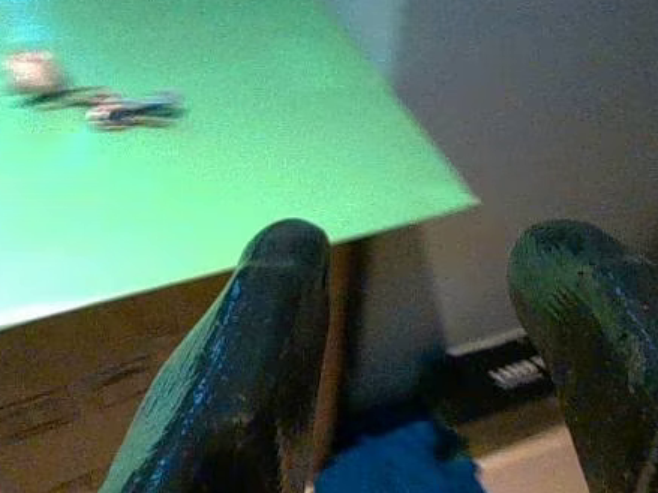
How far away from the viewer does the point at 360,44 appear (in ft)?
1.770

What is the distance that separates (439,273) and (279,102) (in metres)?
0.349

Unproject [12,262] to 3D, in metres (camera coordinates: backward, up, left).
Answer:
(-0.351, -0.008, 0.174)

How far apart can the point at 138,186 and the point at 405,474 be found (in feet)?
1.989

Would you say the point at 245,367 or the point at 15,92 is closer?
the point at 245,367

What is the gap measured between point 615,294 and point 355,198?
34.0 centimetres

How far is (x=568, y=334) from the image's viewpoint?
8.0 cm

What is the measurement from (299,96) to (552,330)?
0.427 m

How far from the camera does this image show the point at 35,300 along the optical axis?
334 millimetres

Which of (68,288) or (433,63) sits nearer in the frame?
(68,288)

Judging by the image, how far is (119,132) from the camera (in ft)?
1.414

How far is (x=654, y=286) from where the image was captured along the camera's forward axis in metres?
0.069

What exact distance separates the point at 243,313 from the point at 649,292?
0.157 ft

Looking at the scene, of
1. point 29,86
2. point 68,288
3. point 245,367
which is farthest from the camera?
point 29,86

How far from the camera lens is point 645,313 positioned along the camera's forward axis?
66mm

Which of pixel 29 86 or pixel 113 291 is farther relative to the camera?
pixel 29 86

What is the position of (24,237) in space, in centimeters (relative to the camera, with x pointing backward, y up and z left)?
(-36.4, 0.6, 17.4)

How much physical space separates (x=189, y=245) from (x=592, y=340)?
0.317 m

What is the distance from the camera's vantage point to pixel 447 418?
820 millimetres

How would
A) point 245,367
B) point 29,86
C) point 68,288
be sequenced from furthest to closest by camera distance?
point 29,86 > point 68,288 > point 245,367

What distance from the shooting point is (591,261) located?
0.075 meters

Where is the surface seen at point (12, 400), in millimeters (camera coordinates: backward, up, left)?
(-440, -104, 215)

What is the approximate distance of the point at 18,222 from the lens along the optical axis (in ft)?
1.218
